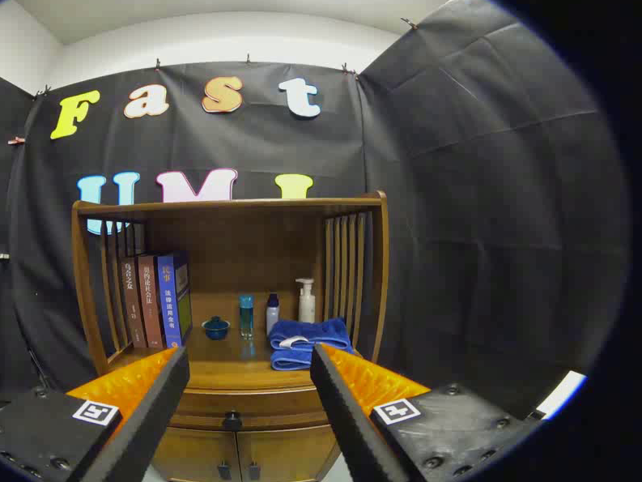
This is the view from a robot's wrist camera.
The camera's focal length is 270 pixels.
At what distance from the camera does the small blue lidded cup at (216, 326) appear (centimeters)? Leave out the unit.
60

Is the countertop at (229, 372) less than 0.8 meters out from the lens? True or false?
True

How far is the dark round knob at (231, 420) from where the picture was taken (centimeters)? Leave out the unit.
39

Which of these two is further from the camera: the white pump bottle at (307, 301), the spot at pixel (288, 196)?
spot at pixel (288, 196)

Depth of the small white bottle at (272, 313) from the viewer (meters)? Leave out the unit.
0.65

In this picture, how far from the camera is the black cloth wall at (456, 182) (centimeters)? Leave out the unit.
86

